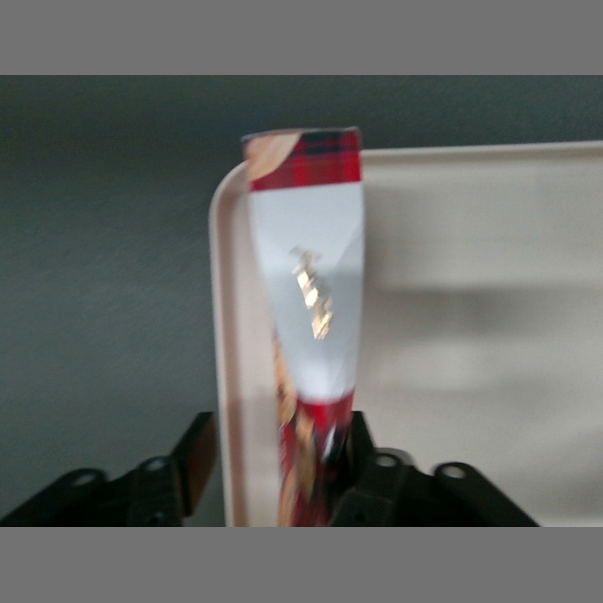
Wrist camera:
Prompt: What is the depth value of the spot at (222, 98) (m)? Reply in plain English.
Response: About 0.204 m from the camera.

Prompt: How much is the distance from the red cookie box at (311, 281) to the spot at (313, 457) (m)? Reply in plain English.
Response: approx 0.063 m

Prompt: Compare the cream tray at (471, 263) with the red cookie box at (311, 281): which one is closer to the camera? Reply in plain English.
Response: The red cookie box.

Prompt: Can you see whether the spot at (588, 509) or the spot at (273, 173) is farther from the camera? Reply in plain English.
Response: The farther one is the spot at (588, 509).

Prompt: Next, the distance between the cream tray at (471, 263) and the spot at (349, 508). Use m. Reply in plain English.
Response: About 0.165 m.

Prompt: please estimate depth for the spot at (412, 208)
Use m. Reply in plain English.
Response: It's 0.205 m away.

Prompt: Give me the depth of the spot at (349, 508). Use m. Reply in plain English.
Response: Depth: 0.085 m.

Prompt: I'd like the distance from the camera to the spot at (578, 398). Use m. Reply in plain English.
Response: I'd say 0.212 m.

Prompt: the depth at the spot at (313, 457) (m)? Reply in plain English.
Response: It's about 0.130 m away.

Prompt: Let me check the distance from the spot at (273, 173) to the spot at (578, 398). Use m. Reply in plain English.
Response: Somewhere around 0.217 m.

